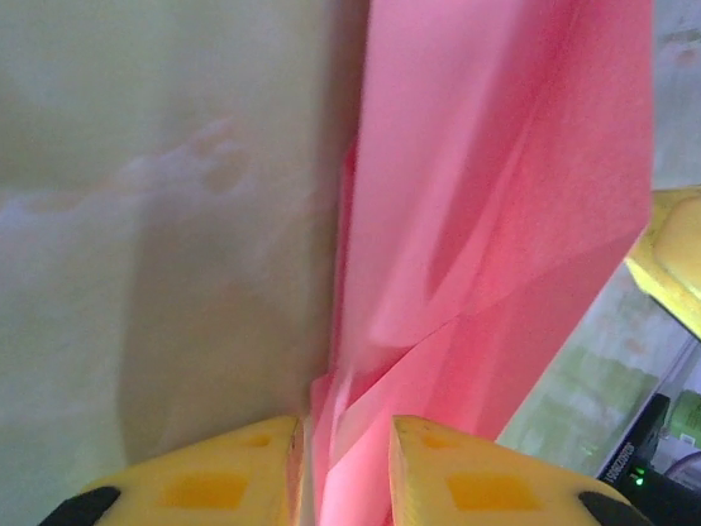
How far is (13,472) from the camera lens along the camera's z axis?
2.36 inches

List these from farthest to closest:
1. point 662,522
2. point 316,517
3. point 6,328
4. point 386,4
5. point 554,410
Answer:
point 662,522 > point 554,410 > point 316,517 > point 386,4 > point 6,328

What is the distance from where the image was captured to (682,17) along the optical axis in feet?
0.619

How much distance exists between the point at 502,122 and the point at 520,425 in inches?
4.94

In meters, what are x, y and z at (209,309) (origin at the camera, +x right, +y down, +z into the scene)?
(-0.021, 0.007, 0.074)

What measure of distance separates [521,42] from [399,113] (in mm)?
43

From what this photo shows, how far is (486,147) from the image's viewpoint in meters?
0.115

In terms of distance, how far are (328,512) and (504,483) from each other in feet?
0.177

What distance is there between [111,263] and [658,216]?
11.9cm

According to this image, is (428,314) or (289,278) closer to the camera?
(289,278)

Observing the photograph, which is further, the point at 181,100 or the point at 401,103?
the point at 401,103

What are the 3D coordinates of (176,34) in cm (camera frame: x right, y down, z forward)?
(-2.1, -2.7, 5.8)

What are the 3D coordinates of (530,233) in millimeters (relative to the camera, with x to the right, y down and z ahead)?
(46, -8, 127)

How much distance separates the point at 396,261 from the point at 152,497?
61 mm

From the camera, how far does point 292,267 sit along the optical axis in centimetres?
8.3

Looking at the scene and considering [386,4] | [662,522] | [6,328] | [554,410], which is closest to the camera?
[6,328]

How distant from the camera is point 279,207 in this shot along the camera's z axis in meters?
0.077

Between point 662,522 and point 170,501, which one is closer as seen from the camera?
point 170,501

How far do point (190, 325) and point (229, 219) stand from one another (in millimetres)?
17

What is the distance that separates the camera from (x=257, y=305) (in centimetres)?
8.0

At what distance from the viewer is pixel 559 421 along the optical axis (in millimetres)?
231

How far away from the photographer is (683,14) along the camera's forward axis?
0.190 metres

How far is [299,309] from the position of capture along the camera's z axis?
0.286ft
